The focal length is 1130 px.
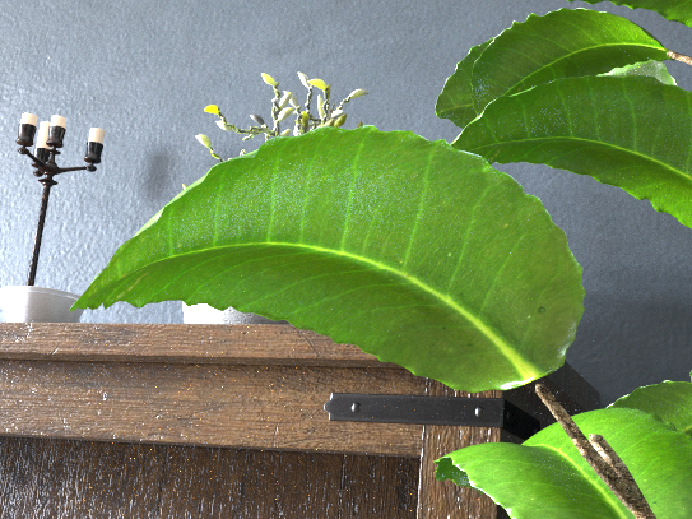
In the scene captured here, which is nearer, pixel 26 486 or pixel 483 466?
pixel 483 466

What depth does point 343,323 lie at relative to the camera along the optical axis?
1.98 ft

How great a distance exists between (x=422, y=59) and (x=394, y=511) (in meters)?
0.73

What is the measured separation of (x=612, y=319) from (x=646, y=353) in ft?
0.23

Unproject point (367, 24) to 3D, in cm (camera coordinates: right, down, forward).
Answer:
(4, -40, 191)

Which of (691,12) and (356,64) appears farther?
(356,64)

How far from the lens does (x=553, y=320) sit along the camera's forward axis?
579mm

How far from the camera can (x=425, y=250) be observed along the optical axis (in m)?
0.55

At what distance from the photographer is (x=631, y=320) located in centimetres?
161

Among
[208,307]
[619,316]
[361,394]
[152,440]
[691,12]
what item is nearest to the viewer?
[691,12]

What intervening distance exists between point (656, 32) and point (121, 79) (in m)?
0.96

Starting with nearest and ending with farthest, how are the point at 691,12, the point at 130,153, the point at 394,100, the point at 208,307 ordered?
the point at 691,12
the point at 208,307
the point at 394,100
the point at 130,153

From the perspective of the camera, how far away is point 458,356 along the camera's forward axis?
2.00 feet

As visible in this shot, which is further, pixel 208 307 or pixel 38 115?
pixel 38 115

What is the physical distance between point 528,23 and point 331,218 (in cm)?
59

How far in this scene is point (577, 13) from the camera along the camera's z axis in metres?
1.01

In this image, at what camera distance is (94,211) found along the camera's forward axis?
201cm

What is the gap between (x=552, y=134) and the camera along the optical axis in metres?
0.76

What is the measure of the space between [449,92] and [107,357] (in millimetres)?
533

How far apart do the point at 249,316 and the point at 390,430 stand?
0.28 meters

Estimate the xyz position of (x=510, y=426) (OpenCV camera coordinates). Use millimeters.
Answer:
(179, 181, 1240)

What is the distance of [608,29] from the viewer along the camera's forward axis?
1016mm

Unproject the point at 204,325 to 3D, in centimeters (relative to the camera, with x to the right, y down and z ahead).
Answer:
(-16, 8, 132)
